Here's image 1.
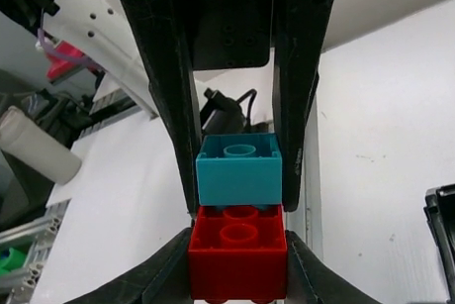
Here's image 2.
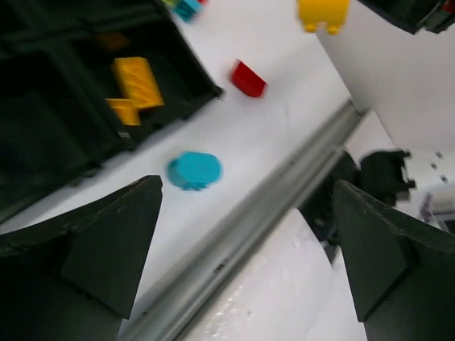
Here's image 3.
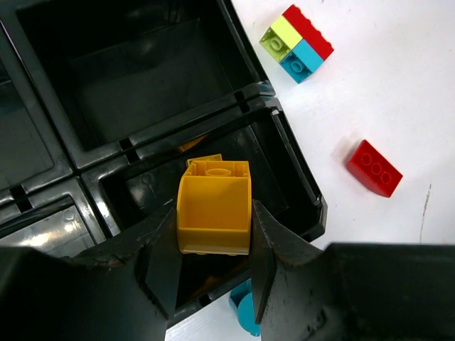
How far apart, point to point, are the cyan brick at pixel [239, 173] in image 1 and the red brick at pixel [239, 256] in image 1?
About 3.4 cm
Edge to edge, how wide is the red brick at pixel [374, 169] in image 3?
About 3.6 cm
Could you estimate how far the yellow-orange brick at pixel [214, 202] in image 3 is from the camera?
About 13.6 cm
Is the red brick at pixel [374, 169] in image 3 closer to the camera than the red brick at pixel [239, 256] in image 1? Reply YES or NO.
NO
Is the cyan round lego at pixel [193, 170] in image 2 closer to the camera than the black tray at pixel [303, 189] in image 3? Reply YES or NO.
NO
